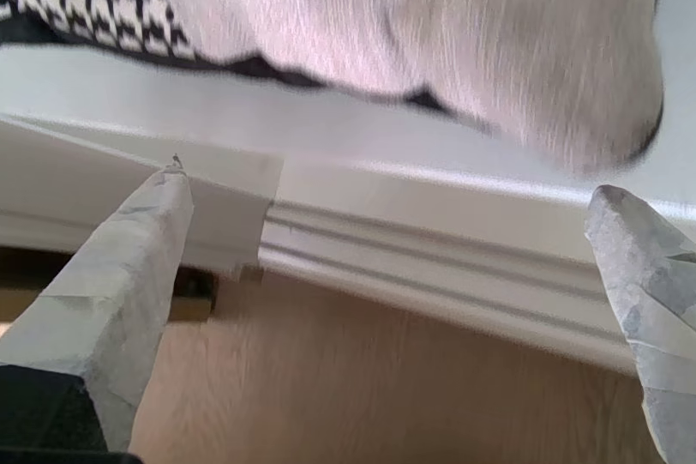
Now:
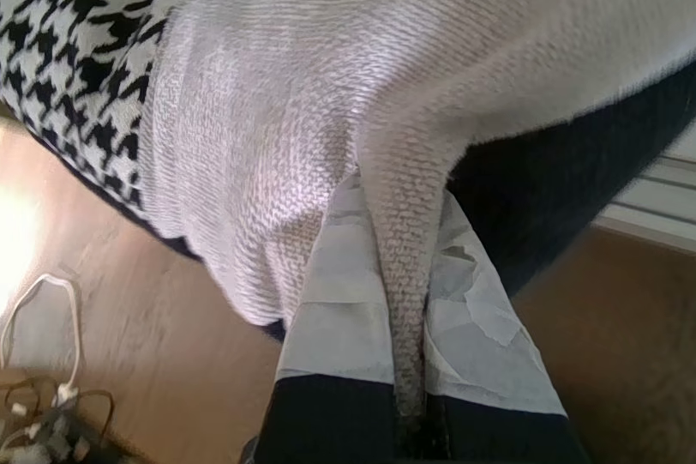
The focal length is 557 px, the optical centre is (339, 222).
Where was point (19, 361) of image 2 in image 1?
out of view
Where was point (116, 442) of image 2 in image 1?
out of view
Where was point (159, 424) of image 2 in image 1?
out of view
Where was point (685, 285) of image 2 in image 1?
[599, 398]
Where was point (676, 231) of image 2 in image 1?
[584, 347]
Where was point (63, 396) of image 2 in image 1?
out of view
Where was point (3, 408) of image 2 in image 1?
out of view
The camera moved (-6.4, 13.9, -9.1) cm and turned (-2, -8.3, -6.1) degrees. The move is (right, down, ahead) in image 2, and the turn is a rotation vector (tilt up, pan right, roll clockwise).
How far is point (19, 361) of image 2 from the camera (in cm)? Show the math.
In image 1: out of view, so can't triangulate
Estimated depth ≈ 200.2 cm
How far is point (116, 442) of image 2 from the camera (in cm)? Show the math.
In image 1: out of view, so can't triangulate
Estimated depth ≈ 155.1 cm
